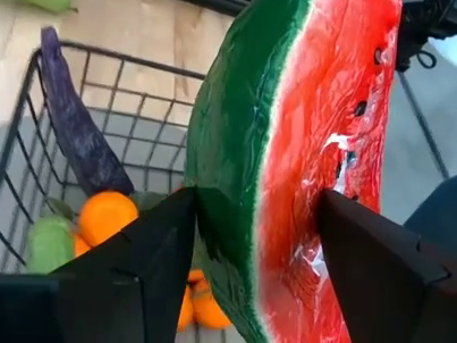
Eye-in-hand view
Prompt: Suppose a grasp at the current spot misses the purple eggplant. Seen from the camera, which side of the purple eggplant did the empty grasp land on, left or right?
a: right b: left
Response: a

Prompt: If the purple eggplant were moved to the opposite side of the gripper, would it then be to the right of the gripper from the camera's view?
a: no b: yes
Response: b

